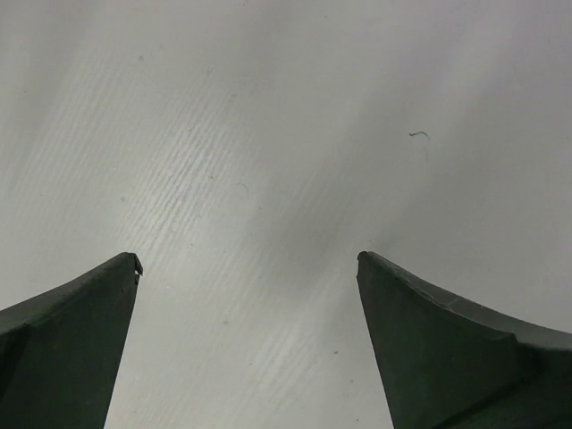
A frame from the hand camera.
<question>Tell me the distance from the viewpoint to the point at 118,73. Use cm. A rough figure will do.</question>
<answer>roughly 23 cm</answer>
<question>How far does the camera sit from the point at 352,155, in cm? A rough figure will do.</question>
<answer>roughly 22 cm</answer>
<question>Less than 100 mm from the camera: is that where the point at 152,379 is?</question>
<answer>no</answer>
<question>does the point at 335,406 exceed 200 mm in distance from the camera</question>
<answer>yes</answer>
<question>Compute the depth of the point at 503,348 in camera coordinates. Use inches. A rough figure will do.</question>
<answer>roughly 3 in</answer>
